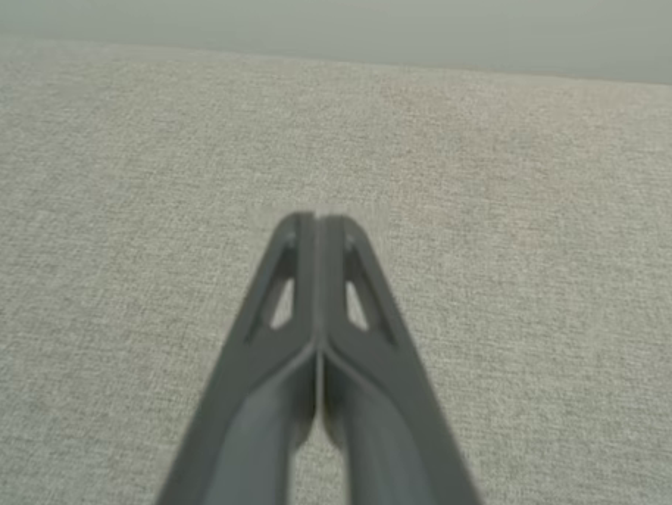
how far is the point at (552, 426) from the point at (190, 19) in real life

561 millimetres

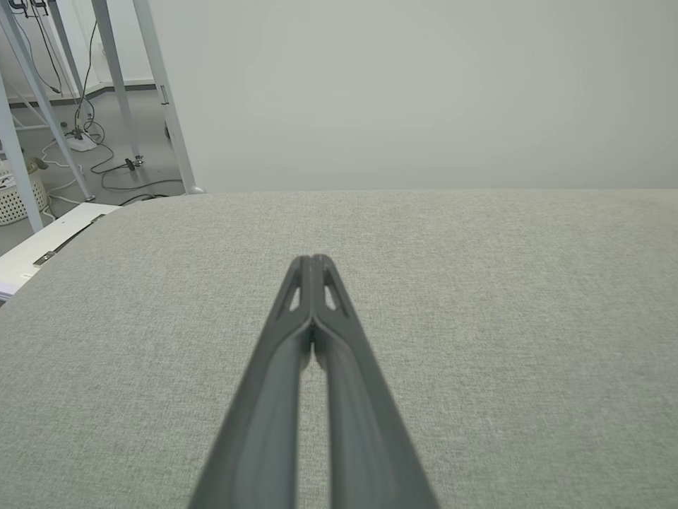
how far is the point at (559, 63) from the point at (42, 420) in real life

773 millimetres

